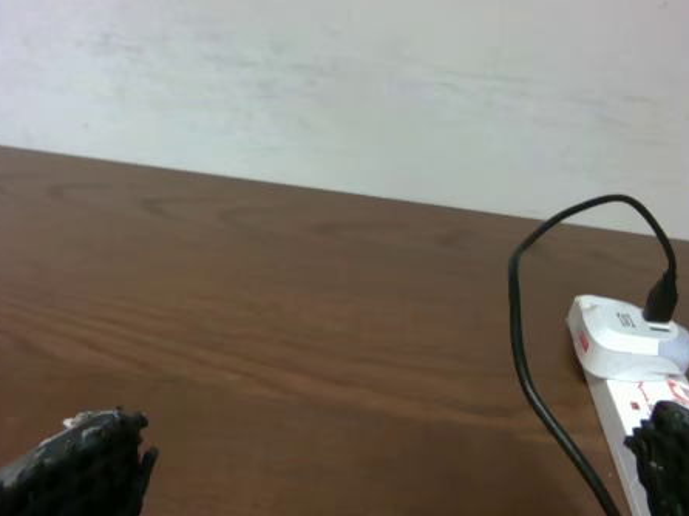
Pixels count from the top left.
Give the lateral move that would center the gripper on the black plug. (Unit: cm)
right by 19 centimetres
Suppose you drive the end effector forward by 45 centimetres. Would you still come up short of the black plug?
no
